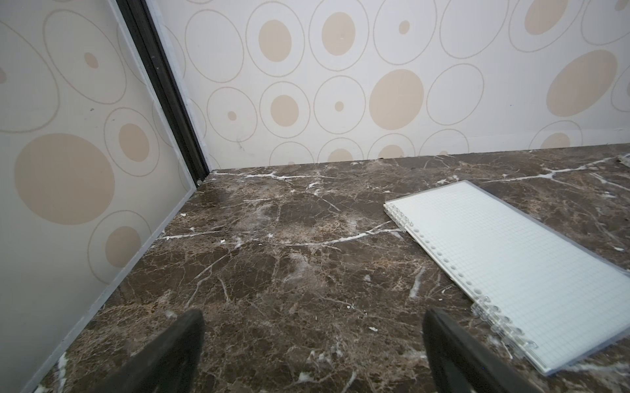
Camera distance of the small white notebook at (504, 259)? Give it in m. about 0.241 metres
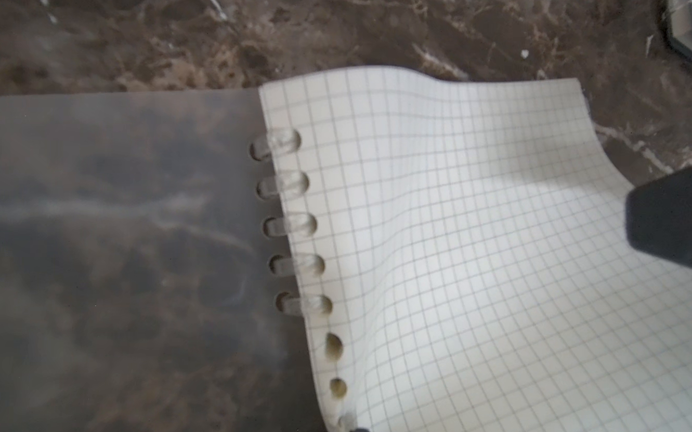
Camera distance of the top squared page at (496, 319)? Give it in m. about 0.110 metres
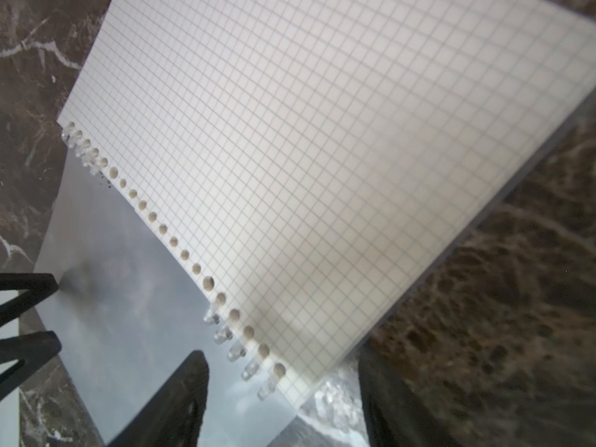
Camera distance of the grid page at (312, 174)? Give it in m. about 0.101 metres
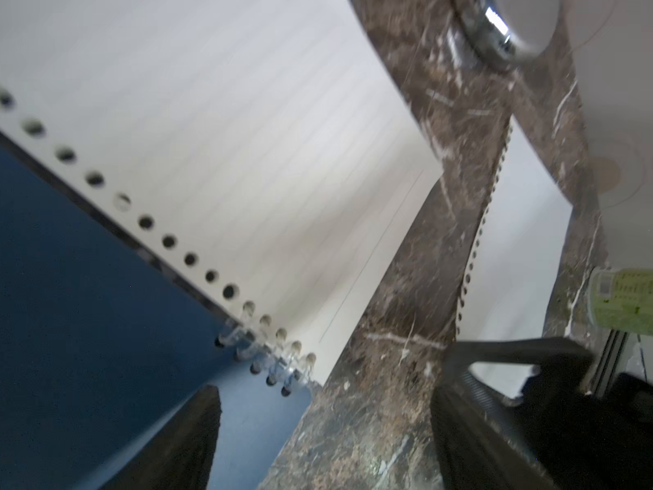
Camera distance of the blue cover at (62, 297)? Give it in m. about 0.088 metres
